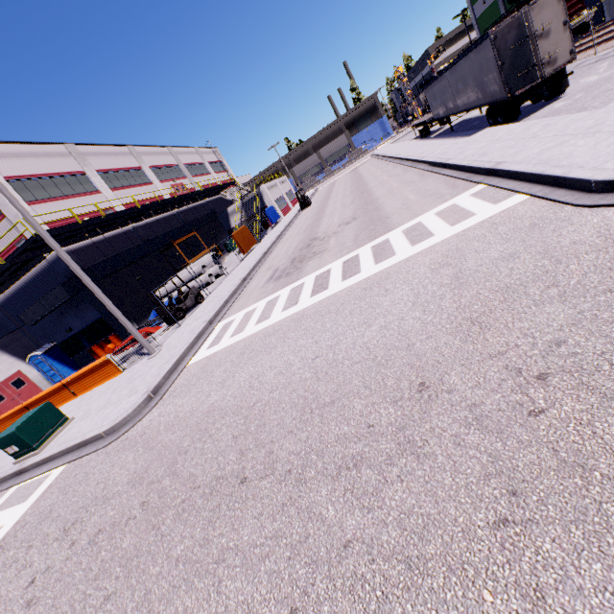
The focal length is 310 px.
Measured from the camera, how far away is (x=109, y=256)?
24.2 meters

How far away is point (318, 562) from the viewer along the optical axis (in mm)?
2857

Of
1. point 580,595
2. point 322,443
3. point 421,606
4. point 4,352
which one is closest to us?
point 580,595

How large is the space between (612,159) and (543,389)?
5387 mm

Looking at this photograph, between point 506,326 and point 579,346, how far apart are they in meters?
0.85

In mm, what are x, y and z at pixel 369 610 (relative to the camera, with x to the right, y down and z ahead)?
(484, 2337, 2363)

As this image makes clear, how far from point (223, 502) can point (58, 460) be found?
8.21 metres

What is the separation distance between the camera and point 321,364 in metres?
5.71

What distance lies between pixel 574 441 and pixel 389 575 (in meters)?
1.88

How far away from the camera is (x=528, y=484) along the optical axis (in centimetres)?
248

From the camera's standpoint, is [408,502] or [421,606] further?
[408,502]

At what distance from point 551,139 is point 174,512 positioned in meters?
12.1

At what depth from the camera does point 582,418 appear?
105 inches

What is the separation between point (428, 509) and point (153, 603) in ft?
10.7

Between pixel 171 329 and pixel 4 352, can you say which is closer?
pixel 171 329

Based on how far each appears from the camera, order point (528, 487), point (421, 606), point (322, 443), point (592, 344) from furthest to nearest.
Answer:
point (322, 443) > point (592, 344) > point (528, 487) > point (421, 606)

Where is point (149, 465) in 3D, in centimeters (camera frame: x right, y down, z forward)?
(-311, 313, 605)

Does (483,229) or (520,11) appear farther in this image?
(520,11)

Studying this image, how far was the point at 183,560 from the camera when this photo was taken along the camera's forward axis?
12.1 feet

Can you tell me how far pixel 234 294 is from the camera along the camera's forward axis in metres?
15.7

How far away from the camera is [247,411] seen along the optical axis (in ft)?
18.9

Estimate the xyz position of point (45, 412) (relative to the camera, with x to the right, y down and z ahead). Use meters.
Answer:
(-9.11, 3.66, 10.70)

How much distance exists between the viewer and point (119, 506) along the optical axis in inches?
214
